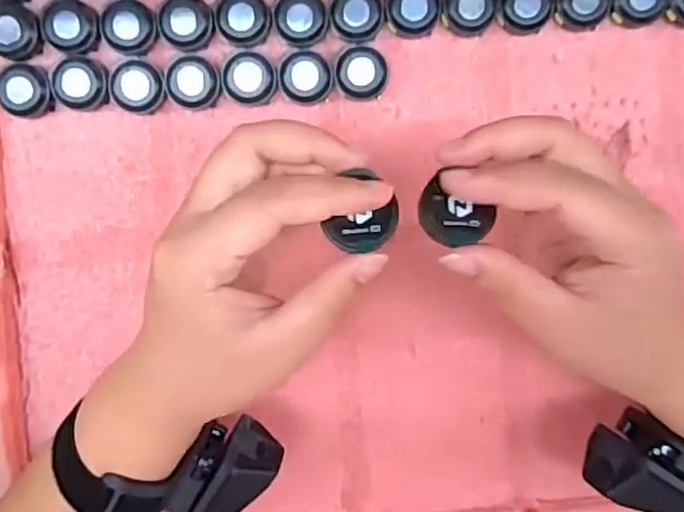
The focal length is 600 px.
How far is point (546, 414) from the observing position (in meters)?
0.355

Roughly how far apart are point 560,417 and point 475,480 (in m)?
0.061

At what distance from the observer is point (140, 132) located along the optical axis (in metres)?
0.331

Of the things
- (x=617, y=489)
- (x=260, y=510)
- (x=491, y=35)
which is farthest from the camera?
(x=260, y=510)

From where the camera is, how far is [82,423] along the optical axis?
0.887 feet

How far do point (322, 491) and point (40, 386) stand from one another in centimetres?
17.1

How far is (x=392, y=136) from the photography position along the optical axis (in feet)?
1.097

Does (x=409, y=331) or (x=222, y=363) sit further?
(x=409, y=331)

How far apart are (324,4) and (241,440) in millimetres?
227

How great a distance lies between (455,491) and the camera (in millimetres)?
366

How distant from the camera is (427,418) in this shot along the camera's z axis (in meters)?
0.359

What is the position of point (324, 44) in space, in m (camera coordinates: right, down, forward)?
(-0.010, -0.116, 0.321)

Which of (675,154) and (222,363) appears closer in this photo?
(222,363)

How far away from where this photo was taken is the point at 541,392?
352mm

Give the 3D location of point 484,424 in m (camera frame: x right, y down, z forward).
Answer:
(0.082, 0.096, 0.360)

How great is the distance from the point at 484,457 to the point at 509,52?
23.2cm

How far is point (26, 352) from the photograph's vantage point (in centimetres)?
35.0

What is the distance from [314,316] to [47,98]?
20.7 centimetres

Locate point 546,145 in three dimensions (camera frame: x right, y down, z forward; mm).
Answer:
(79, -43, 229)

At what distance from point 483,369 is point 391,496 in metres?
0.090

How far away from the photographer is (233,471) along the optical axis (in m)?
0.293

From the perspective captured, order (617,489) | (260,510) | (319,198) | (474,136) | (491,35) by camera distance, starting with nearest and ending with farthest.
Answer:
1. (319,198)
2. (474,136)
3. (617,489)
4. (491,35)
5. (260,510)

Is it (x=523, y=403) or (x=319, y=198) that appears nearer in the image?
(x=319, y=198)
